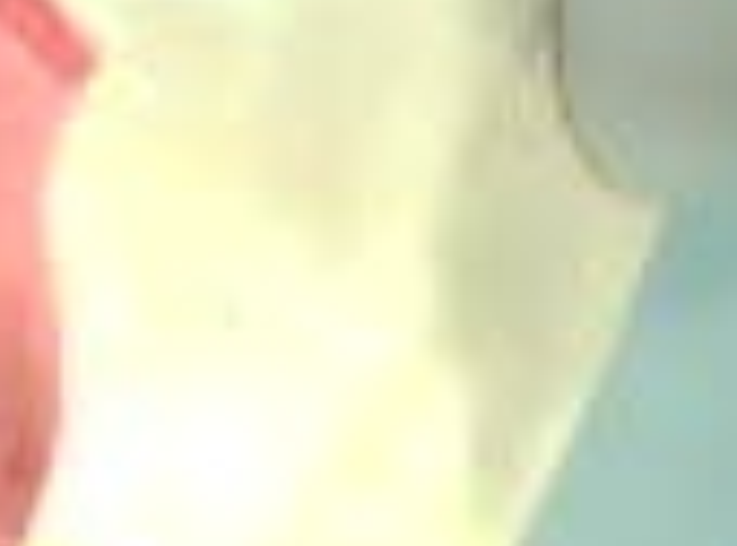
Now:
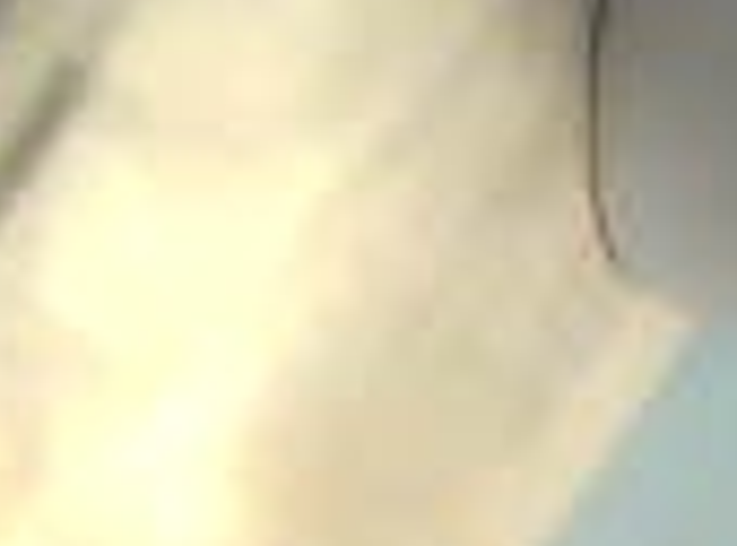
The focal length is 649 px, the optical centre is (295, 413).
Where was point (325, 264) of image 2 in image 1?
[465, 160]
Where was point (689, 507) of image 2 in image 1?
[724, 429]
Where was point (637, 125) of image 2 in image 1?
[589, 89]
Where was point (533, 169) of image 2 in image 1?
[545, 119]
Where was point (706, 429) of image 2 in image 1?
[724, 365]
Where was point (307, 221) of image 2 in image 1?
[456, 139]
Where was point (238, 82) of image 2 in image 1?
[427, 81]
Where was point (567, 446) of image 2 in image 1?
[600, 291]
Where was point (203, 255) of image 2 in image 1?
[421, 151]
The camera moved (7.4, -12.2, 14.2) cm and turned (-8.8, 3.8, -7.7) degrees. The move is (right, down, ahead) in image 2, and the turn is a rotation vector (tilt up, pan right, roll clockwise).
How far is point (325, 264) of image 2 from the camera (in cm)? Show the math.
Same point in image 1: (465, 160)
Lens distortion: too large to triangulate
Depth by eye ≈ 13.5 cm
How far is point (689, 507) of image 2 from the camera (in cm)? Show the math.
Same point in image 1: (724, 429)
Lens distortion: too large to triangulate
Depth by eye ≈ 61.2 cm
